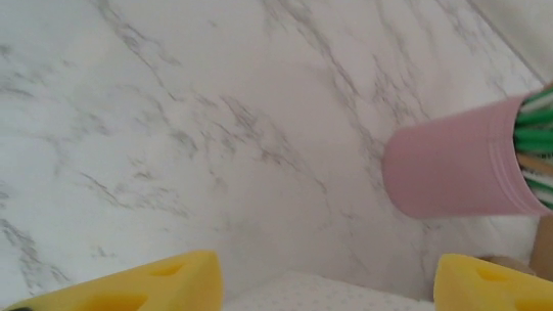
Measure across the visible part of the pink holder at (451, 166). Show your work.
Real size ≈ 9.4 cm
Opposite edges: (448, 117), (472, 215)
Size in the image = √((472 − 448)² + (215 − 117)²) = 101 px
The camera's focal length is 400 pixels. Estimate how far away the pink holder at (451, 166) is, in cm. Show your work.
Depth = focal length × real size / size in the image = 400 × 9.4 / 101 = 37.2 cm
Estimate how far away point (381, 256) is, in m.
0.41
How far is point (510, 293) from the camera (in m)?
0.07
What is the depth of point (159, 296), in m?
0.07
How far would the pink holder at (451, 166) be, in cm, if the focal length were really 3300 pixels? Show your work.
Depth = focal length × real size / size in the image = 3300 × 9.4 / 101 = 307.1 cm
